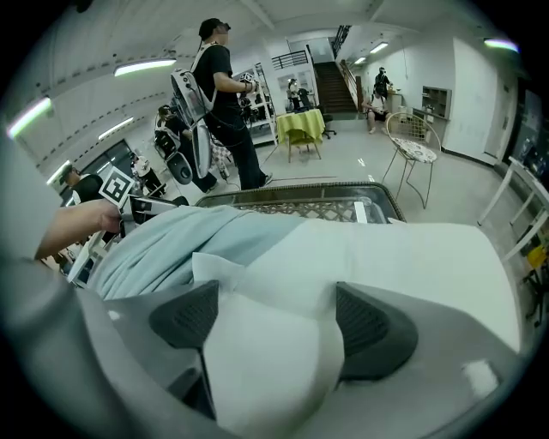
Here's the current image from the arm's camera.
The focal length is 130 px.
Q: Distance of pixel (306, 163) from the lens?
A: ~1.85 m
Q: How far away from the viewer does pixel (301, 170) sit?
A: ~1.74 m
Q: How far away does pixel (361, 152) sit from the point where this was shot?
A: ~1.73 m
